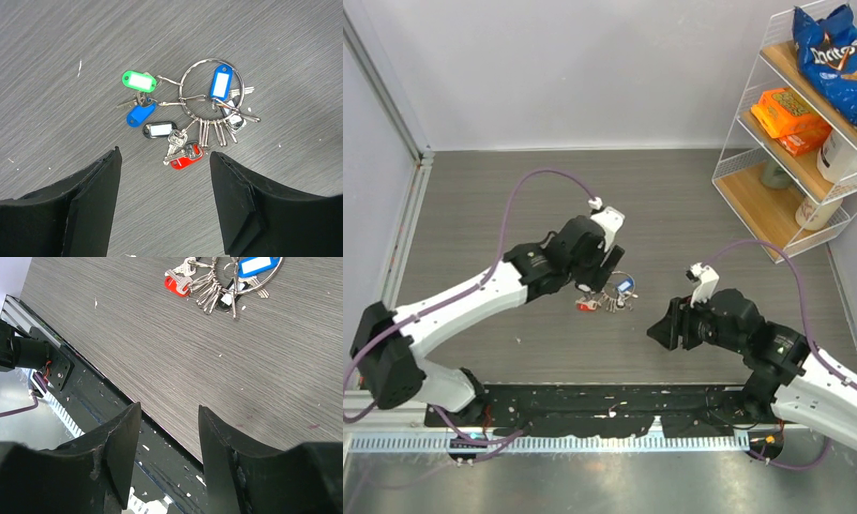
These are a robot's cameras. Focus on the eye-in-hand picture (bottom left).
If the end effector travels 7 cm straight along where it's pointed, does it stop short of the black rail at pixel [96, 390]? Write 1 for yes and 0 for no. 1
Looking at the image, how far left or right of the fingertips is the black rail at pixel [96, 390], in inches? left: 5.3
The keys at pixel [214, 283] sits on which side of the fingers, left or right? right
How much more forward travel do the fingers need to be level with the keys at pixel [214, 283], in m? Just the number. 0.189
